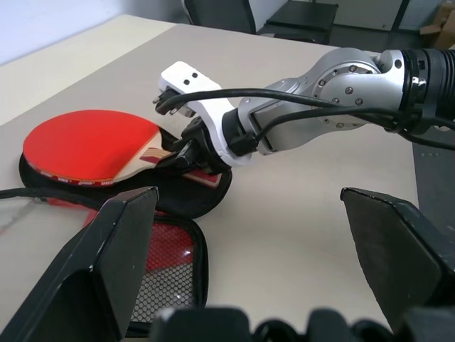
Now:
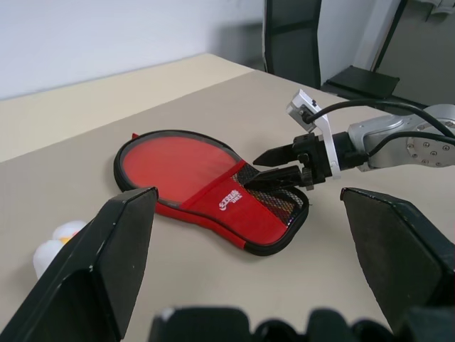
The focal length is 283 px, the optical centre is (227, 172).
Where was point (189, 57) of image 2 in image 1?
[103, 23]
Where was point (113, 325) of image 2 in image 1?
on the gripper
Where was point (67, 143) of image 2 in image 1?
out of view
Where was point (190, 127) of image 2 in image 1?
[106, 104]
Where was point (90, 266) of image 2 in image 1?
on the gripper
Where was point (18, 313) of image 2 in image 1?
on the gripper
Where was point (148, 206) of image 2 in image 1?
on the gripper
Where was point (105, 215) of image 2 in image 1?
on the gripper
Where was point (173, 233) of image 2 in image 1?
hidden
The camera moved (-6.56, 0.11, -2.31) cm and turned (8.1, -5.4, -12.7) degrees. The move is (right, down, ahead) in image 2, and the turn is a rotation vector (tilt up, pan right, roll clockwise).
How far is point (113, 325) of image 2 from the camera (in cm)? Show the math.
Same point in image 1: it moves with the camera, so can't triangulate
Depth ~ 6.7 cm
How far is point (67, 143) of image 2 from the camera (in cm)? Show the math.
Same point in image 1: out of view, so can't triangulate
Depth ~ 43.8 cm
